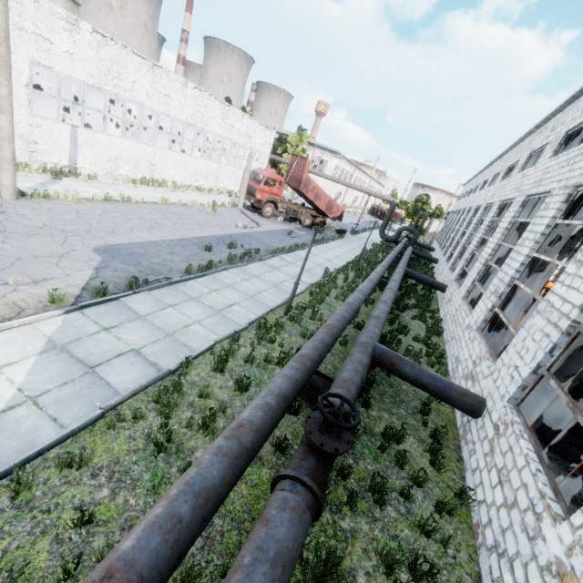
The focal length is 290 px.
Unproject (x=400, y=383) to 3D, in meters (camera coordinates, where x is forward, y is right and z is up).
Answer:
(9.09, 3.39, -2.85)

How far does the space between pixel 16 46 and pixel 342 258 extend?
20949mm

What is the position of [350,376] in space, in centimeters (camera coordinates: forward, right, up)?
(620, 125, -181)

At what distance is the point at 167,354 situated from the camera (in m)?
6.84

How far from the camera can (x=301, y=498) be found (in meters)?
3.56

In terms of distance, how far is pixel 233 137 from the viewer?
29594 mm

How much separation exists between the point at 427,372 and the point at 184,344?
630cm

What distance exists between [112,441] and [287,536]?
3.24 metres

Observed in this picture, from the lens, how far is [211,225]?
715 inches

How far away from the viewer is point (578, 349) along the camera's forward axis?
6164mm

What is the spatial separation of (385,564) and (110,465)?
14.4ft

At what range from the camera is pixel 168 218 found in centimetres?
1650

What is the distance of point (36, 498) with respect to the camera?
3.76 metres

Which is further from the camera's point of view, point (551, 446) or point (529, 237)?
point (529, 237)

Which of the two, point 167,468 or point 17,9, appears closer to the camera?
point 167,468

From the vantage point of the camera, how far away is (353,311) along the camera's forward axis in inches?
388

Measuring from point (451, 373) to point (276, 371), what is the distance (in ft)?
22.8

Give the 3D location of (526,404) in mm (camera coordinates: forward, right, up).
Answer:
(6805, 5476, -2647)

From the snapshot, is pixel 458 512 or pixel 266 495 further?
pixel 458 512

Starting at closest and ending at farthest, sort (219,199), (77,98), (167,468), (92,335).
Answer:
1. (167,468)
2. (92,335)
3. (219,199)
4. (77,98)

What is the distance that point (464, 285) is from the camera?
15.1 meters

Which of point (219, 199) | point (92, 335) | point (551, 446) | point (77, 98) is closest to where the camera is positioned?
point (92, 335)

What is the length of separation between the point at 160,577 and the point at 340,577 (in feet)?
8.98
